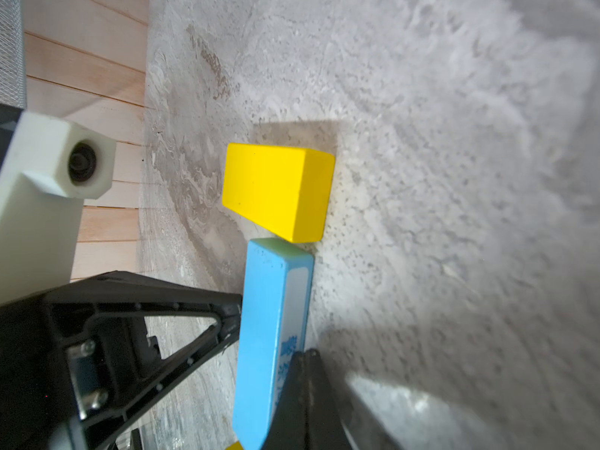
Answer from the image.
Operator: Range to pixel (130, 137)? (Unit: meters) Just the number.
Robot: 0.462
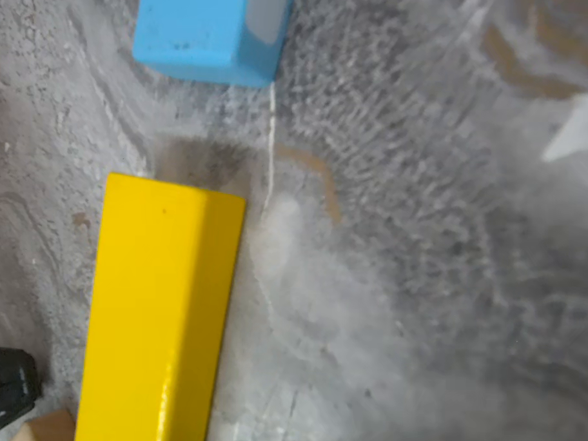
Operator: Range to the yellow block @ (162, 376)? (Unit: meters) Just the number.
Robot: 0.077
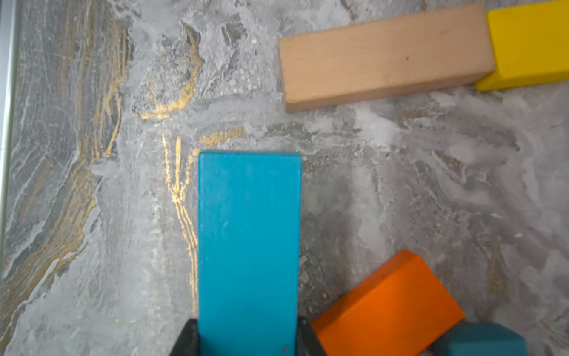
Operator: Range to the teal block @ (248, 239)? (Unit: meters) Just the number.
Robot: 0.083
